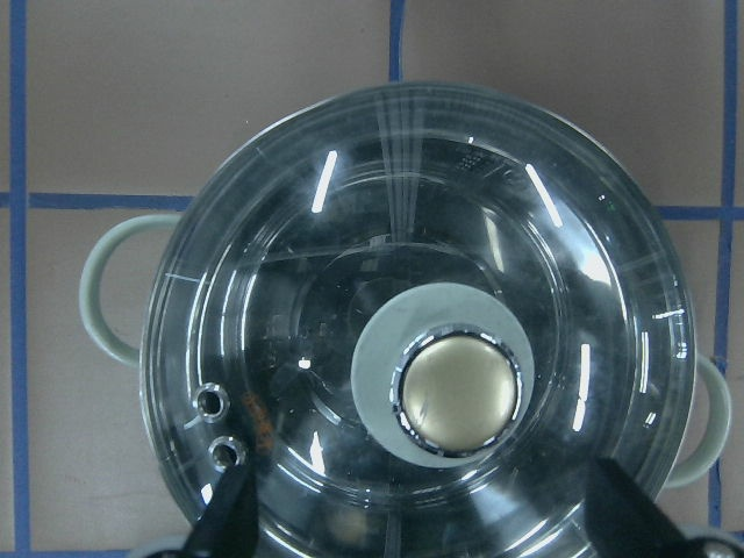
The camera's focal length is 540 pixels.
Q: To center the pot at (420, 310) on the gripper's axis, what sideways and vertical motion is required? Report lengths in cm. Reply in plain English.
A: Aligning the claw with the pot at (420, 310) in the end effector's frame takes 0.3 centimeters right and 4.5 centimeters up.
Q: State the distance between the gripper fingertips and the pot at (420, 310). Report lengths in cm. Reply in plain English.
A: The distance from the fingertips to the pot at (420, 310) is 5.2 centimeters.
